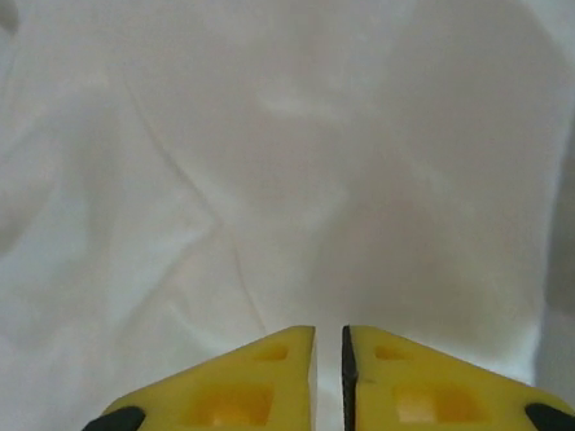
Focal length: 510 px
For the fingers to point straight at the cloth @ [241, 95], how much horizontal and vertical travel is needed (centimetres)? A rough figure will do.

2 cm left, 4 cm up.

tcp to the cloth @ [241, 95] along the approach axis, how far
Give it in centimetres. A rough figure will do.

4 cm.

